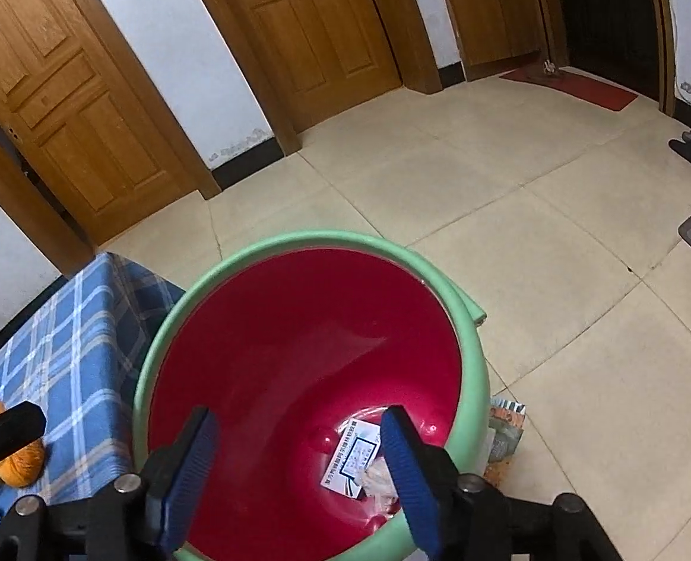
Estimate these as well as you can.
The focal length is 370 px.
I'd like to know the distance between the spot at column 228, row 309 and the spot at column 311, row 338. In m, please. A rough figure will do. Just the number.

0.09

Depth of the spot at column 237, row 235 from the viewer? In m, please. A rough figure will do. Just the number.

1.36

What's the camera's distance to the spot at column 208, row 121? In m, please. A rough figure will do. Just the number.

1.48

In three-dimensional space, how far apart are the spot at column 313, row 93 and the spot at column 208, row 121? In m, please. A rough figure will do. Just the number.

0.63

What is the distance between the camera and the spot at column 228, row 309? In m, please. A rough figure will do. Just the number.

0.30

Estimate the true distance between the spot at column 111, row 308 and the spot at column 394, row 331. In m, please. A rough figure will do. Just the number.

0.27

which is deeper the spot at column 313, row 93 or the spot at column 111, row 308

spot at column 313, row 93

What's the depth of the spot at column 311, row 338 in this frame? In m, please. A rough figure will do. Just the number.

0.35

